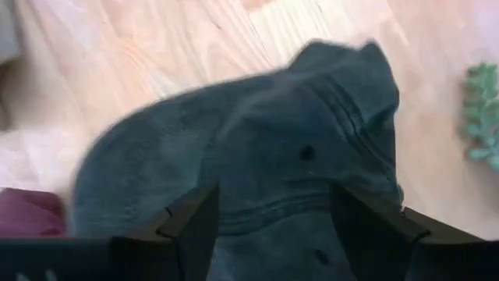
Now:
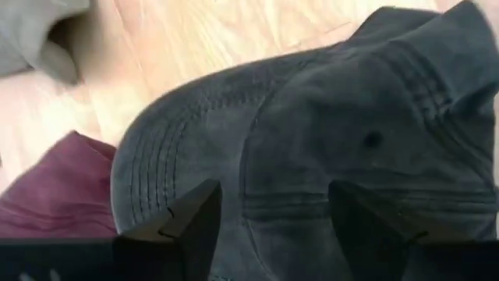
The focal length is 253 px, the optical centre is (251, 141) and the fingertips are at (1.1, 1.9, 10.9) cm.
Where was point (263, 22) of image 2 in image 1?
[198, 67]
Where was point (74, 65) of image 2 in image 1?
[4, 112]
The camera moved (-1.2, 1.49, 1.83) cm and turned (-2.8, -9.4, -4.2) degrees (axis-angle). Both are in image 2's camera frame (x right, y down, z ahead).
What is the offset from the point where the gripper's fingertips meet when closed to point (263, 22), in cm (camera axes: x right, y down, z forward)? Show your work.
Match in image 1: (198, 67)
Lens distortion: small
Without the rotation = (198, 67) rotated by (2.8, 9.4, 4.2) degrees = (246, 53)
Disparity in y = 53 − 22 = 31 px
Pixels from centre = 53 − 141 = -88 px
Depth = (focal length × move down − pixels from centre × move ahead) ÷ disparity = (253 × 1.49 − (-88) × 1.83) ÷ 31 = (376.97 − (-161.04)) ÷ 31 = 538.01 ÷ 31 = 17.4 cm
Right of the camera = (x − centre x) × depth ÷ focal length = (263 − 251) × 17.4 ÷ 253 = 0.8 cm
Down from the camera = (y − centre y) × depth ÷ focal length = (22 − 141) × 17.4 ÷ 253 = -8.2 cm
From the fingertips = (right, down, depth) − fingertips = (0.8, -8.2, 17.4) − (1.1, 1.9, 10.9) = (-0.3, -10.1, 6.5) cm
Would closing now pinch that exact spot? no
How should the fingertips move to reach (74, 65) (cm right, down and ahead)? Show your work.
Match in image 1: (4, 112)
Lens distortion: small
Without the rotation = (4, 112) rotated by (2.8, 9.4, 4.2) degrees = (76, 89)
Disparity in y = 89 − 65 = 24 px
Pixels from centre = 89 − 141 = -52 px
Depth = (focal length × move down − pixels from centre × move ahead) ÷ disparity = (253 × 1.49 − (-52) × 1.83) ÷ 24 = (376.97 − (-95.16)) ÷ 24 = 472.13 ÷ 24 = 19.7 cm
Right of the camera = (x − centre x) × depth ÷ focal length = (74 − 251) × 19.7 ÷ 253 = -13.8 cm
Down from the camera = (y − centre y) × depth ÷ focal length = (65 − 141) × 19.7 ÷ 253 = -5.9 cm
From the fingertips = (right, down, depth) − fingertips = (-13.8, -5.9, 19.7) − (1.1, 1.9, 10.9) = (-14.9, -7.8, 8.8) cm
Would closing now pinch that exact spot? no
